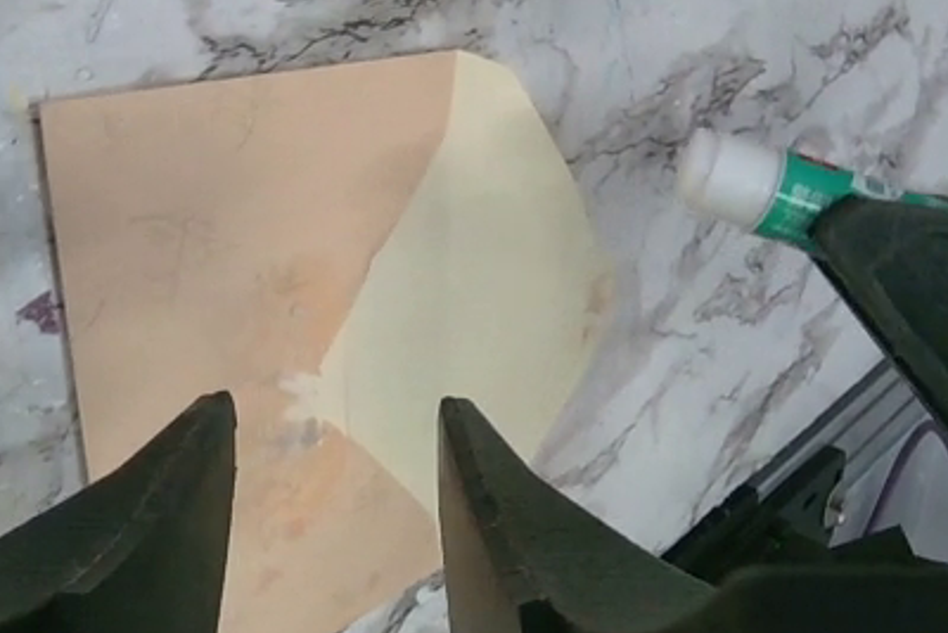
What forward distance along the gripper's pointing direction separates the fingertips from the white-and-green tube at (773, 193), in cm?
5.7
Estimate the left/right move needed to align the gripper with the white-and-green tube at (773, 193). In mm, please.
right by 88
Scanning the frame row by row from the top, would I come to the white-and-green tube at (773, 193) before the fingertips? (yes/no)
yes
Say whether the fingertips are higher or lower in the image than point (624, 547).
higher
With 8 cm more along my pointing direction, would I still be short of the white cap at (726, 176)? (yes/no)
no
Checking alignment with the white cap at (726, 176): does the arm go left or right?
right
